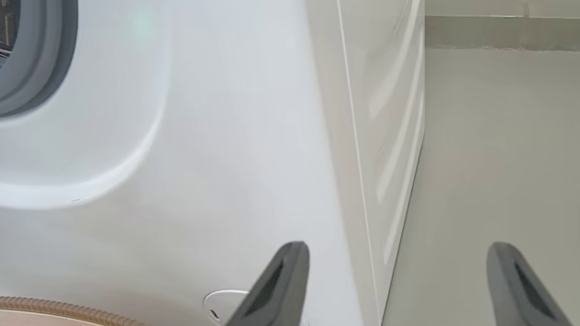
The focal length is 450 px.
Could you check which is nearer to the camera, the point at column 114, row 286 or the point at column 63, row 200? Answer: The point at column 63, row 200 sits closer.
Tell me the distance from the viewpoint to the point at column 325, row 188. Measure in centimeters. Answer: 26.7 cm.
how far away is the point at column 63, row 200 from the point at column 340, row 124
Measure in centimeters. Answer: Best guess: 23.7 cm.
Measure the straight-line distance from the point at column 160, row 239 to the point at column 325, row 188. Measure in centimeters. Answer: Around 15.8 cm.
I'm wondering how far the point at column 225, row 87 is from the point at column 381, row 249. Measure in centimeters. Answer: Estimated: 22.1 cm.
Depth order question: does the point at column 160, row 239 come after the point at column 225, row 87 going away from the camera? Yes or no? Answer: yes
